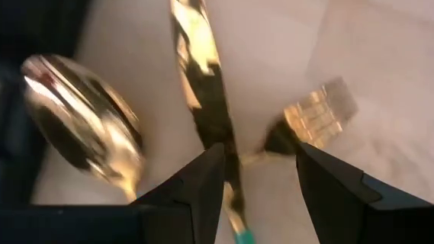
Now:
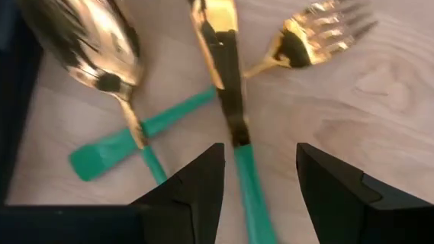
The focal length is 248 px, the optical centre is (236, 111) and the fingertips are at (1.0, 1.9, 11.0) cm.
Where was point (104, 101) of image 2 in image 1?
[109, 190]
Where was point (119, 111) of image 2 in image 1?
[123, 198]
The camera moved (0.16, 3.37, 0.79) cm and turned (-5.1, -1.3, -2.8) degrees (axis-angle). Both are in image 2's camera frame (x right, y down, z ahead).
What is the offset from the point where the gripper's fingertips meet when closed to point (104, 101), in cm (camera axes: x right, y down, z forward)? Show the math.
In image 1: (109, 190)
Lens distortion: small
Corrected for the turn = (109, 190) rotated by (5.1, 1.3, 2.8) degrees = (116, 160)
Shift in y = 160 − 101 = 59 px
Pixels from centre = 160 − 111 = 49 px
Depth = (focal length × move down − pixels from centre × move ahead) ÷ shift = (248 × 3.37 − 49 × 0.79) ÷ 59 = (835.76 − 38.71) ÷ 59 = 797.05 ÷ 59 = 13.5 cm
Right of the camera = (x − centre x) × depth ÷ focal length = (104 − 236) × 13.5 ÷ 248 = -7.2 cm
Down from the camera = (y − centre y) × depth ÷ focal length = (101 − 111) × 13.5 ÷ 248 = -0.5 cm
From the fingertips = (right, down, depth) − fingertips = (-7.2, -0.5, 13.5) − (1.0, 1.9, 11.0) = (-8.2, -2.4, 2.5) cm
Would the fingertips close on that exact spot? no
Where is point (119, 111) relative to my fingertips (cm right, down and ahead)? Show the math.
In image 1: (123, 198)
Lens distortion: small
Corrected for the turn = (123, 198) rotated by (5.1, 1.3, 2.8) degrees = (129, 168)
Shift in y = 168 − 111 = 57 px
Pixels from centre = 168 − 111 = 57 px
Depth = (focal length × move down − pixels from centre × move ahead) ÷ shift = (248 × 3.37 − 57 × 0.79) ÷ 57 = (835.76 − 45.03) ÷ 57 = 790.73 ÷ 57 = 13.9 cm
Right of the camera = (x − centre x) × depth ÷ focal length = (119 − 236) × 13.9 ÷ 248 = -6.6 cm
Down from the camera = (y − centre y) × depth ÷ focal length = (111 − 111) × 13.9 ÷ 248 = 0.0 cm
From the fingertips = (right, down, depth) − fingertips = (-6.6, 0.0, 13.9) − (1.0, 1.9, 11.0) = (-7.6, -1.9, 2.9) cm
Would the fingertips close on that exact spot? no
